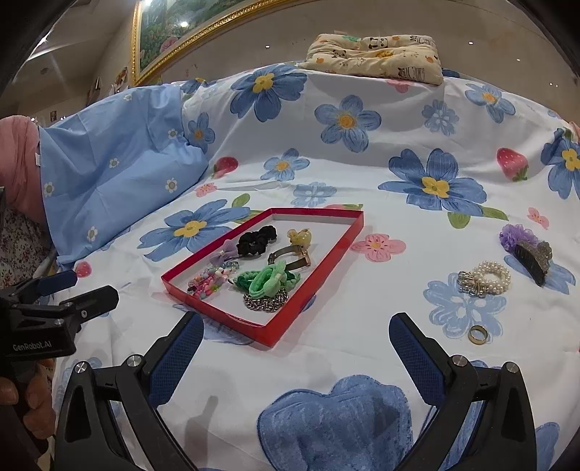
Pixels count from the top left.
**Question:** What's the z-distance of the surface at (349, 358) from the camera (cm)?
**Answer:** 16.5

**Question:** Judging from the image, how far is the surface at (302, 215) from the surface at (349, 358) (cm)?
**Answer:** 32.8

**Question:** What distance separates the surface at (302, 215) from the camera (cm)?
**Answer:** 45.1

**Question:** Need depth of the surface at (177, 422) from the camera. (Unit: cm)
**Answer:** 10.9

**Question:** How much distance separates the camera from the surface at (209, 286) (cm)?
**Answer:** 28.0

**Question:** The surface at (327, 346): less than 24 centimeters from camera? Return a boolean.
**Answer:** true

